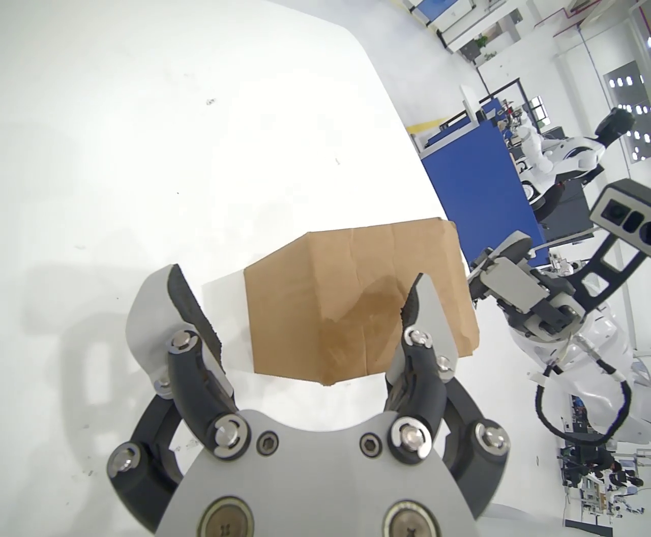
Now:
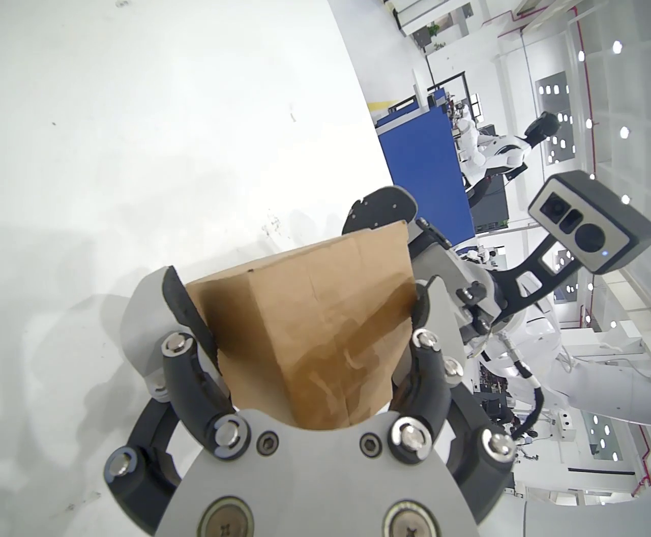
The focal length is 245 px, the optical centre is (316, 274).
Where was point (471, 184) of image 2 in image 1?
[540, 192]
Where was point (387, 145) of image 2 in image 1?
[434, 168]
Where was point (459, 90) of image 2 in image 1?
[516, 97]
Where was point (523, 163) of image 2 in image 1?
[598, 165]
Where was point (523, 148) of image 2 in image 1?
[595, 148]
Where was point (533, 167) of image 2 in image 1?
[613, 167]
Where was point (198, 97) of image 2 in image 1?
[262, 166]
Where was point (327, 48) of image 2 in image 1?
[365, 96]
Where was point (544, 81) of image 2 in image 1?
[613, 73]
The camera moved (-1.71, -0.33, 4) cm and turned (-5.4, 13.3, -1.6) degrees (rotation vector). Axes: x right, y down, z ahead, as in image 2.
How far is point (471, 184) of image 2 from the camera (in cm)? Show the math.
Same point in image 1: (540, 192)
Lens distortion: too large to triangulate
Depth: about 208.5 cm
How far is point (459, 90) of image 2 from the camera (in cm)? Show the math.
Same point in image 1: (516, 97)
Lens distortion: too large to triangulate
Depth: about 328.3 cm
